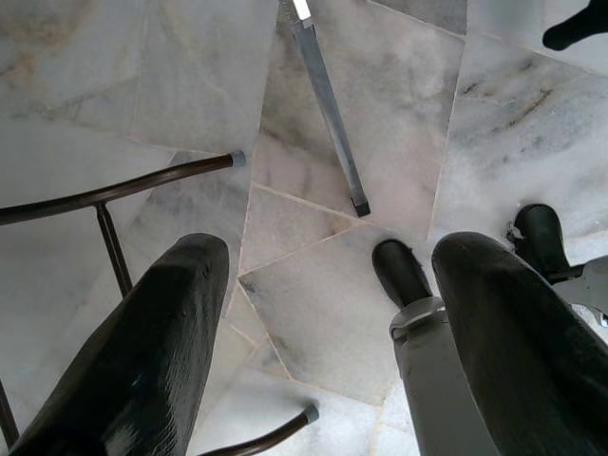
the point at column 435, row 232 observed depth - 65 centimeters
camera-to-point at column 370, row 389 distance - 68 centimeters
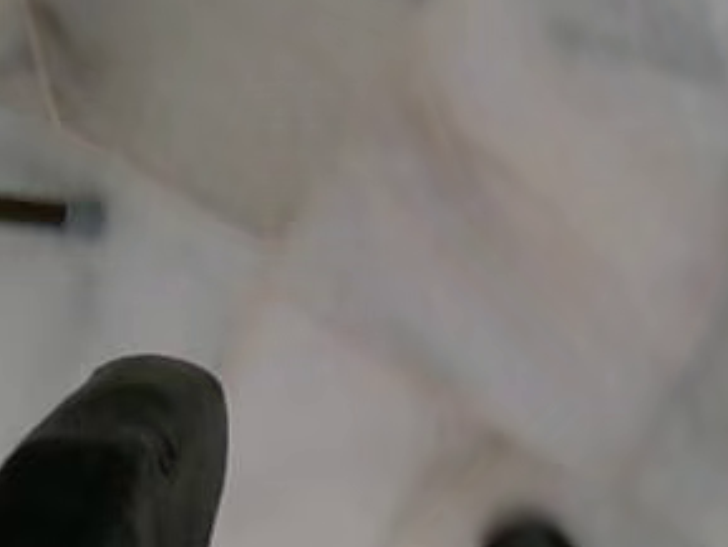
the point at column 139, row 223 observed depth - 69 centimeters
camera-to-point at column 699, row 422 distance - 66 centimeters
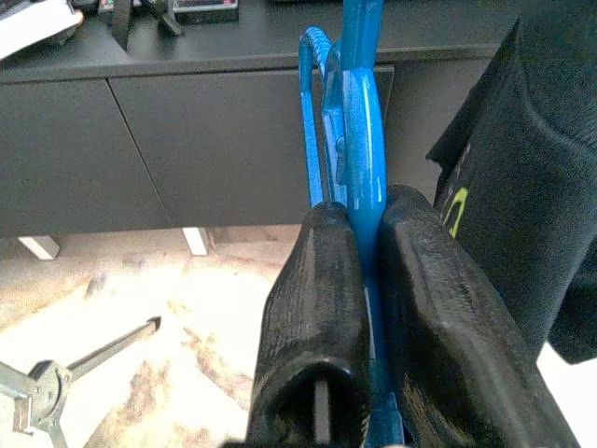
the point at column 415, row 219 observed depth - 7 centimeters
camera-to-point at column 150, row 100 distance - 55 centimeters
